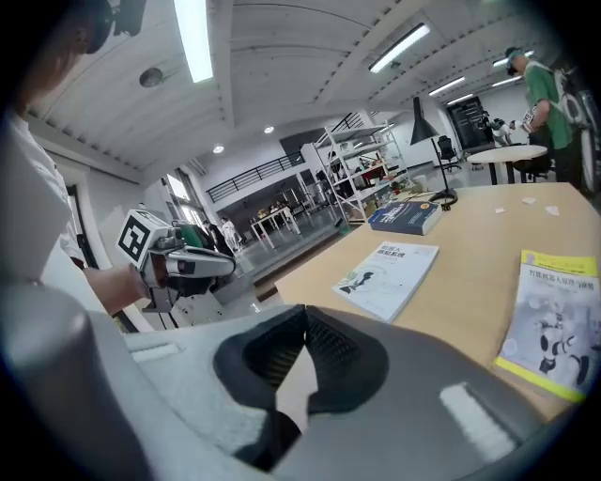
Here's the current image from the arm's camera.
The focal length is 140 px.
camera depth of the pale book near x=387, y=267: 0.36 metres
point x=372, y=193 z-depth: 2.41 metres
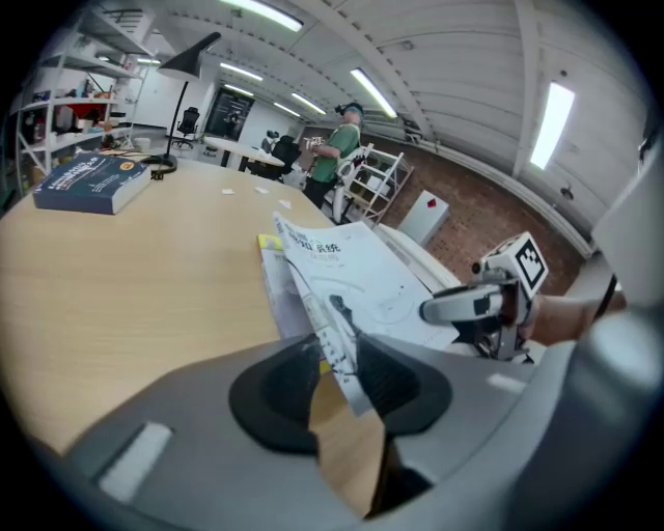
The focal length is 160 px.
camera depth of the green shirt near x=337, y=145: 1.21 metres
the yellow-edged book near x=271, y=279 z-depth: 0.22 metres
